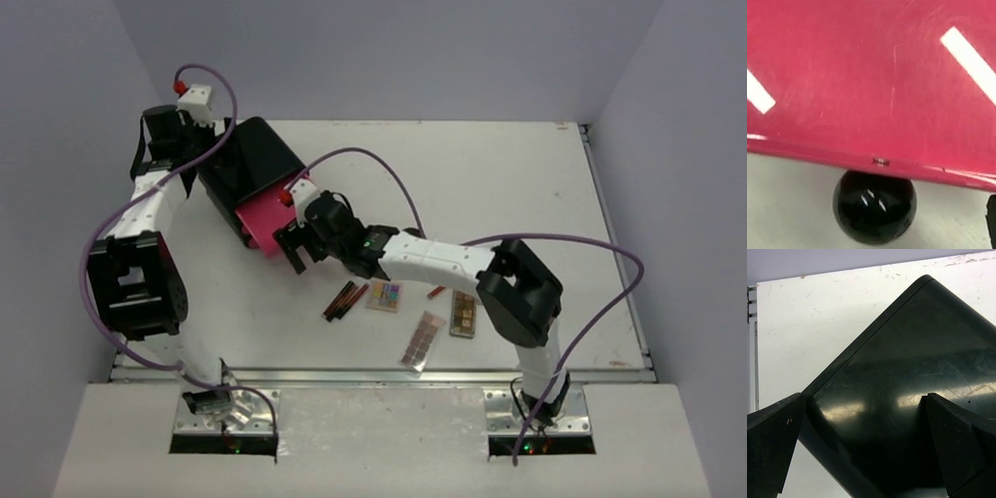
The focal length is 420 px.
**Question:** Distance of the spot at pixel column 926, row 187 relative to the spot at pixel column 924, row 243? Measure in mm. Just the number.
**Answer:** 37

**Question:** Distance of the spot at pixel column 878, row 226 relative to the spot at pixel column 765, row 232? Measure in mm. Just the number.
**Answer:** 121

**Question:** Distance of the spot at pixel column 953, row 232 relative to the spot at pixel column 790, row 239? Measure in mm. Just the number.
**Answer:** 107

